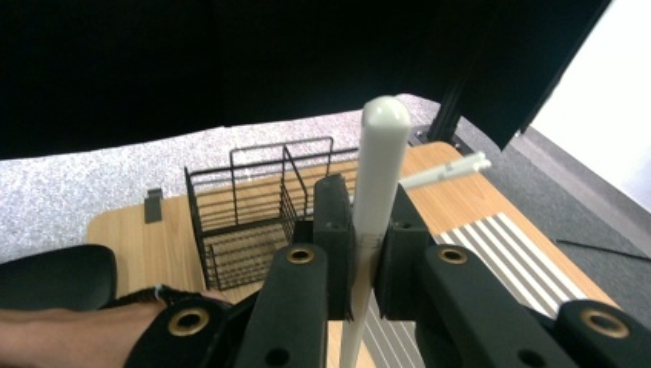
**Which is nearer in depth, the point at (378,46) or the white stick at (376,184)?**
the white stick at (376,184)

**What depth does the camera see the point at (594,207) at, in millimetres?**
around 1490 mm

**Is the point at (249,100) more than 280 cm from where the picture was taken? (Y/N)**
N

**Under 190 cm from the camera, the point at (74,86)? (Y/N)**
Y

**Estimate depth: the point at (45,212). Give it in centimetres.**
around 116.5 cm

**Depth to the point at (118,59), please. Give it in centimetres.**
around 96.3 cm

